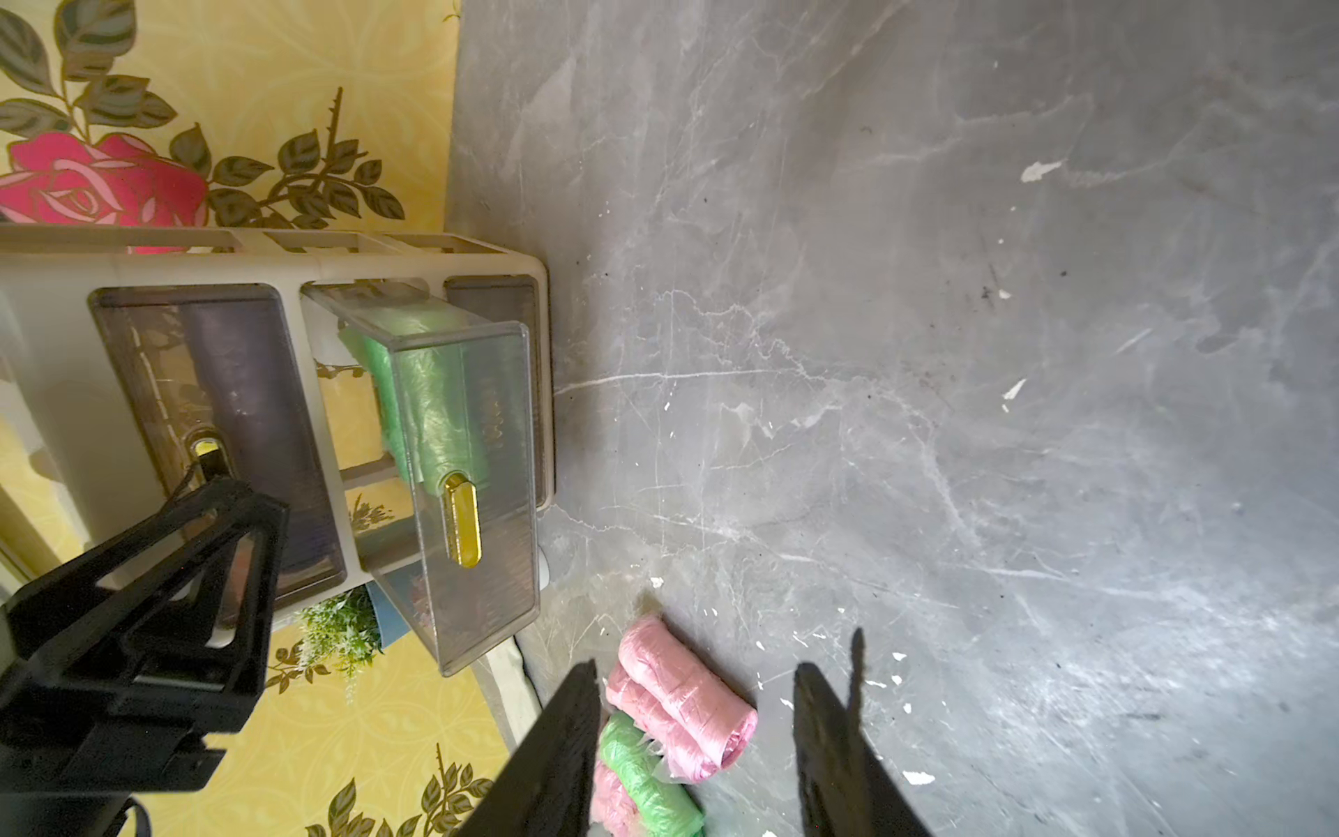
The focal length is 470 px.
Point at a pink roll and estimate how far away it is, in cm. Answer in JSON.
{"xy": [699, 702], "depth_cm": 30.7}
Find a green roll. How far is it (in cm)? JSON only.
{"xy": [667, 806], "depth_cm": 37.6}
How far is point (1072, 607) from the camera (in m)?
0.172
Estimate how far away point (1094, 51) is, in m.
0.138
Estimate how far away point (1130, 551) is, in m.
0.157
